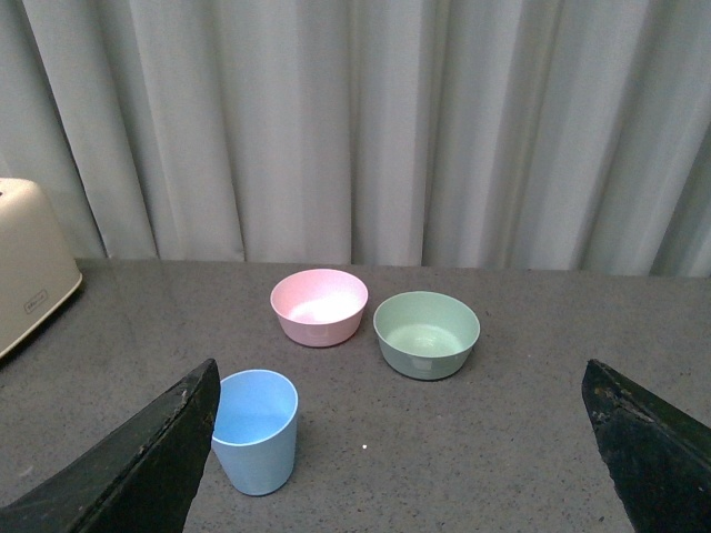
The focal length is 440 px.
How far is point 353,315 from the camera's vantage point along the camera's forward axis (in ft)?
1.694

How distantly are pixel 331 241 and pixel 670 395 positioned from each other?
0.470 m

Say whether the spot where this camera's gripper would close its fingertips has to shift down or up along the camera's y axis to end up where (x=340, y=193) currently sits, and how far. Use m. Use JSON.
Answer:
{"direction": "up", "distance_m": 0.138}

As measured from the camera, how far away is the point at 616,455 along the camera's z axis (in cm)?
8.8

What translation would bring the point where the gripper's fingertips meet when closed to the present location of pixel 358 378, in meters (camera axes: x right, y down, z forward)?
(-0.006, 0.095, 0.389)

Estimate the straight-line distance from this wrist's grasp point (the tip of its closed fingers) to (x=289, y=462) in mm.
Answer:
307

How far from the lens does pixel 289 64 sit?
55.0 cm

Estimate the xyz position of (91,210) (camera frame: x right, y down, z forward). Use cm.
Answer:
(-41.1, -9.6, 68.1)

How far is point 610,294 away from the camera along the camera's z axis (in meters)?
0.632

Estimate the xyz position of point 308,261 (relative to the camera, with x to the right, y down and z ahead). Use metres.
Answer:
(-0.077, -0.017, 0.713)

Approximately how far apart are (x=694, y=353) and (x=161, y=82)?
28.85 inches

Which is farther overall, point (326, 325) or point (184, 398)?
point (326, 325)

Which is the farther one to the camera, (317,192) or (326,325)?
(317,192)

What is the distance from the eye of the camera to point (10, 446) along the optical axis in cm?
41.5

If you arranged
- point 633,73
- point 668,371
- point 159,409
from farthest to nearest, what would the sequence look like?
point 633,73, point 668,371, point 159,409

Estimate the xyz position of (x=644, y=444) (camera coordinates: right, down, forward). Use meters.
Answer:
(0.053, 0.032, 0.080)

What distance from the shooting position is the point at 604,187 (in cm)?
66.4

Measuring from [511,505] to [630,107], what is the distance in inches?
21.33

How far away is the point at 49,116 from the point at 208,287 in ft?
1.036

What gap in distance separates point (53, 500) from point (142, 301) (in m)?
0.616

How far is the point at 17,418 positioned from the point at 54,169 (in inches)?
14.44

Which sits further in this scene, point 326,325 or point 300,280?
point 300,280

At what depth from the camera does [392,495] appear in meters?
0.370

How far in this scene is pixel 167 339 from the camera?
54.9cm

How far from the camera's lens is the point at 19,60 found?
0.559 metres

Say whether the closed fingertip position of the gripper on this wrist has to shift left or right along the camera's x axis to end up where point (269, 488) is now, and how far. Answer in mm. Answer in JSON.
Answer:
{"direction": "left", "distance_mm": 80}

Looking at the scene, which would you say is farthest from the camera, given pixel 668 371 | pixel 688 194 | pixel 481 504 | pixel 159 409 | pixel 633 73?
pixel 688 194
